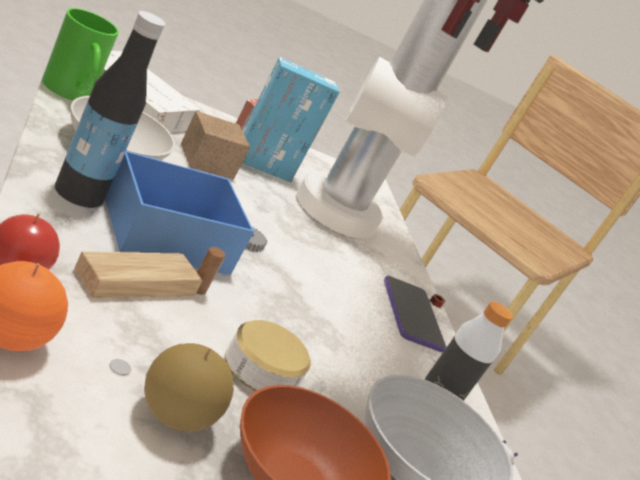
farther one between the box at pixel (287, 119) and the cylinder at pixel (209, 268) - The box
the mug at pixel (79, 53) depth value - 117 centimetres
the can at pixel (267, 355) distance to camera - 85 centimetres
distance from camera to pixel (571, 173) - 235 centimetres
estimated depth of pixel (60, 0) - 342 centimetres
